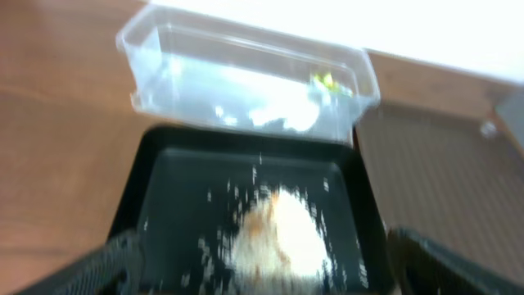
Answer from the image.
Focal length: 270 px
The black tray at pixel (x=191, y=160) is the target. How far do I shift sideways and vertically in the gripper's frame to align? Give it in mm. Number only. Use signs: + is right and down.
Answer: [-91, 91]
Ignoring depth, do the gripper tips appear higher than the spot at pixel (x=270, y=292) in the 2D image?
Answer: yes
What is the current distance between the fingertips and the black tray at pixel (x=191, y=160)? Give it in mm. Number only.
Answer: 261
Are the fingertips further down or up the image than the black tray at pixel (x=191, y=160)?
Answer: down
